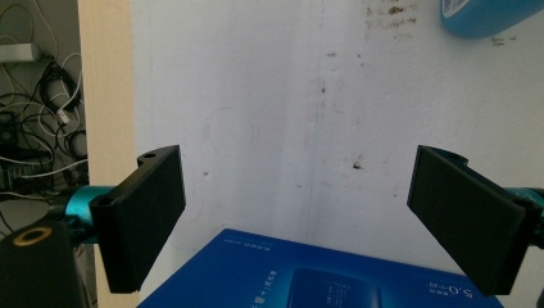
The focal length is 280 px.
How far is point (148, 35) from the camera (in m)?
0.292
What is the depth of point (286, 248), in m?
0.265
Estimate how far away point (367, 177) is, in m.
0.253
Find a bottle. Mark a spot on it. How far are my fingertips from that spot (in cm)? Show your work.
Where the fingertips would meet: pixel (297, 169), depth ≈ 11.2 cm
Bottle: pixel (488, 16), depth ≈ 16.6 cm
Ahead = object depth - fingertip depth = 16.6 - 11.2 = 5.4 cm
Right of the fingertips ≈ 12.1 cm
Down from the fingertips ≈ -9.0 cm
Distance = sqrt(ahead^2 + right^2 + down^2) = sqrt(5.4^2 + 12.1^2 + (-9.0)^2) = 16.0 cm
